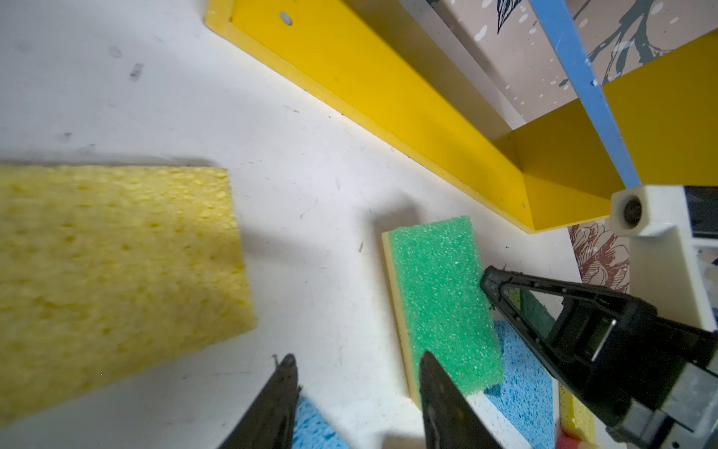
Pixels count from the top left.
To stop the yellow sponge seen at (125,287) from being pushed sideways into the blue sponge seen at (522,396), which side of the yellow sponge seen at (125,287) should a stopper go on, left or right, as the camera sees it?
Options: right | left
right

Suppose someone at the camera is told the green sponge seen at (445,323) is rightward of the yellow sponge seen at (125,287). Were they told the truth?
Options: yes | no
yes

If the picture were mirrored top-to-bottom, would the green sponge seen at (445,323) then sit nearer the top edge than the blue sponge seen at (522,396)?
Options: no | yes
no

